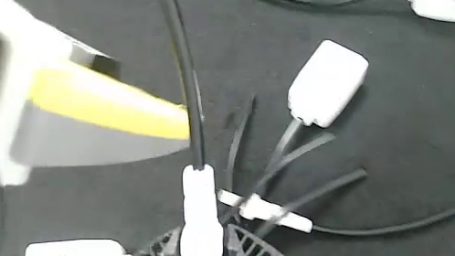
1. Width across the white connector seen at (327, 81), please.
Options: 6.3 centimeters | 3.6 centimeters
3.6 centimeters
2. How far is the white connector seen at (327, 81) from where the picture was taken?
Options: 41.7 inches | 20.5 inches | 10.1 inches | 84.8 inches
10.1 inches
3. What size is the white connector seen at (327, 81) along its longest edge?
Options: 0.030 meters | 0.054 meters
0.054 meters
